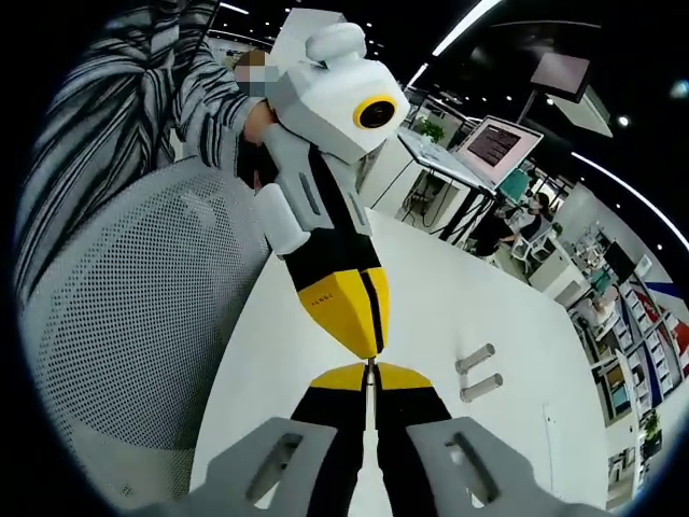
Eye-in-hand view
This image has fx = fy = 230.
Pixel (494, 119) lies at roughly 59.6 centimetres from the camera.
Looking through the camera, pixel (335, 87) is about 9.0 centimetres away.
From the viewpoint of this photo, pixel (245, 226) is 27.1 centimetres away.
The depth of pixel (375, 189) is 203.2 centimetres.
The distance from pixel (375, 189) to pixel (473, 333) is 185.5 centimetres.
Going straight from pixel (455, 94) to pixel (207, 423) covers 567.9 centimetres.
